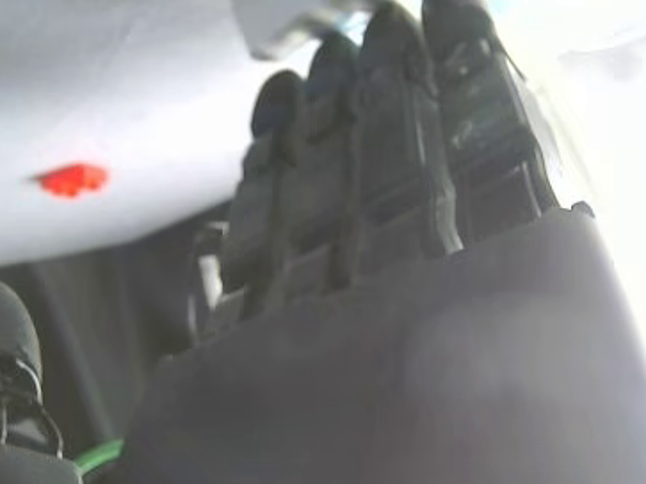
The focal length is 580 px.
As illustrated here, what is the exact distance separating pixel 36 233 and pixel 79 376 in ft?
0.700

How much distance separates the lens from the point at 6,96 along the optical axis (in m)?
0.210

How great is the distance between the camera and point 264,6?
0.504ft

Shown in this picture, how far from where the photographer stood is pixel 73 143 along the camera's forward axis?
0.288m

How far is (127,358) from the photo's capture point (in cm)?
70.8

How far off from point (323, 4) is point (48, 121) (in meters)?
0.163

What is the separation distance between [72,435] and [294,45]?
0.606m

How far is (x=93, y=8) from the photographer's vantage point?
16.8 cm

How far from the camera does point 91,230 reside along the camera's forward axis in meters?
0.574

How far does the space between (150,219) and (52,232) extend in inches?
4.73

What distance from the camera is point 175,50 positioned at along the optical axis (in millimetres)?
219

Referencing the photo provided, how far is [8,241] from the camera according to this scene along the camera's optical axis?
19.44 inches

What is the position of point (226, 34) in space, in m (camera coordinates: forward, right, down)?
(0.217, -0.037, -0.081)

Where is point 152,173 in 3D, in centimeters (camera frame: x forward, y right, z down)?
(41.2, -12.5, -5.0)

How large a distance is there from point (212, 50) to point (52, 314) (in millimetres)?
508

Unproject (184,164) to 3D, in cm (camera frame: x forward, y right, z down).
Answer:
(41.7, -10.3, -5.7)

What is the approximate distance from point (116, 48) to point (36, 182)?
0.174 metres

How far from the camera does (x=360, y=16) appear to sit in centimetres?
14.6
